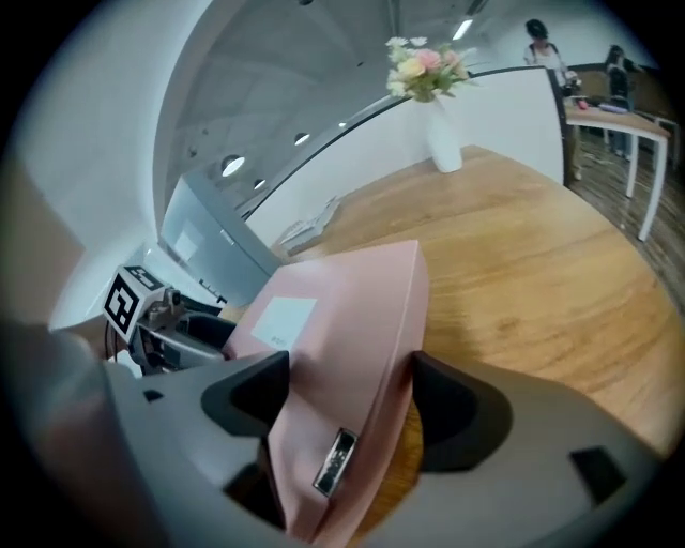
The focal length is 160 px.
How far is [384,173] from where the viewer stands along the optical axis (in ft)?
1.94

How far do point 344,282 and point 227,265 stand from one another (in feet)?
1.14

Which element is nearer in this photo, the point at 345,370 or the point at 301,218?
the point at 345,370

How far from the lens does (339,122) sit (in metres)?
4.17

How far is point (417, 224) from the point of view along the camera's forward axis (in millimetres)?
250

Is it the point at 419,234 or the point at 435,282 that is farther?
the point at 419,234

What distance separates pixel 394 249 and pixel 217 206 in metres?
0.35

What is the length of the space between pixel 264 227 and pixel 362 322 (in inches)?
43.49

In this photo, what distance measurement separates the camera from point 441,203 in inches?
10.05

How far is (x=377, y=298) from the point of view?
0.10m

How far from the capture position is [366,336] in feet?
0.28

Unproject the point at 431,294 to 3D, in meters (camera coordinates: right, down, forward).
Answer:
(0.084, 0.024, 0.153)

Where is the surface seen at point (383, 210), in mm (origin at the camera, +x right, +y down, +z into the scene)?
(80, -143, 360)

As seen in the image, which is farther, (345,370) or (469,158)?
(469,158)

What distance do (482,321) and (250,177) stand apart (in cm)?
720.6

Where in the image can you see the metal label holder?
(334, 462)

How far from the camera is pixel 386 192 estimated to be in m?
0.44

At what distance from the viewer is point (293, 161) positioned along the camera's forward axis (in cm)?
540.6
